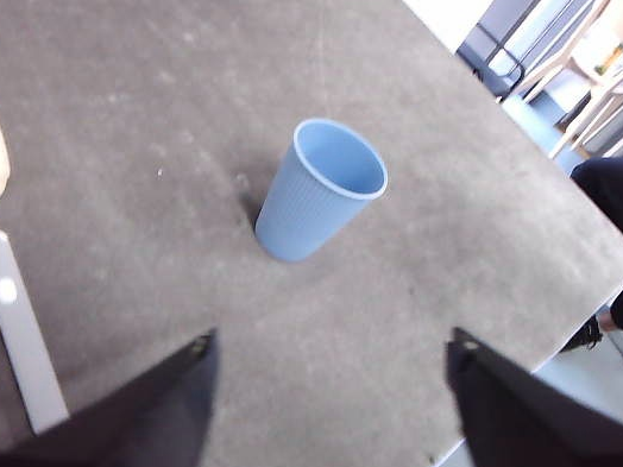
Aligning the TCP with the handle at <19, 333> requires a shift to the left.
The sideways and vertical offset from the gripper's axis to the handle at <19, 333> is 185 mm to the left and 93 mm down.
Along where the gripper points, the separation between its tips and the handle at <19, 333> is 166 mm.
